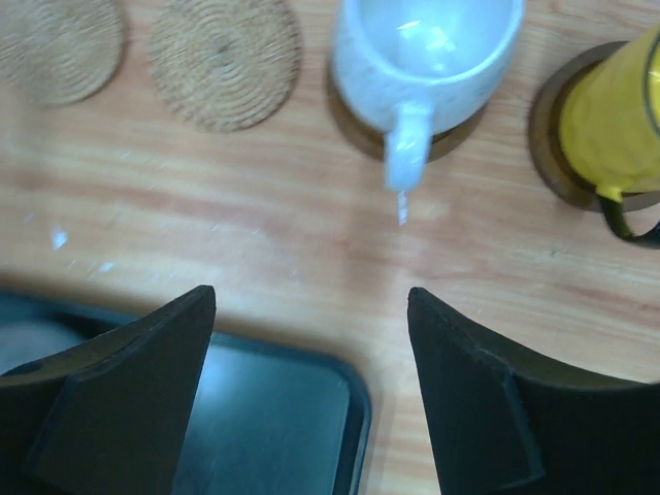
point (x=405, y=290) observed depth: 28.0 centimeters.
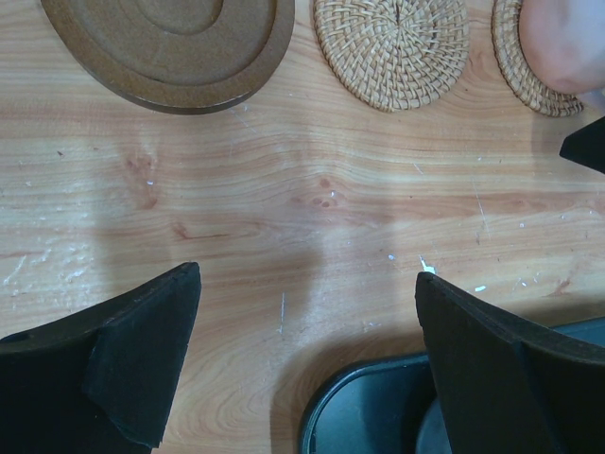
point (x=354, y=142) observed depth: 20.5 centimeters.
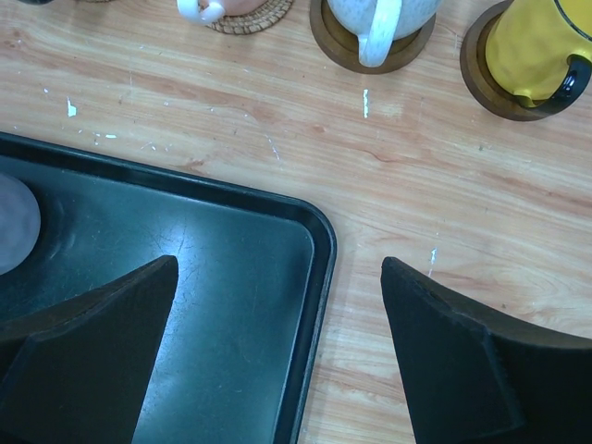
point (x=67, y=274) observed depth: 28.7 centimeters.
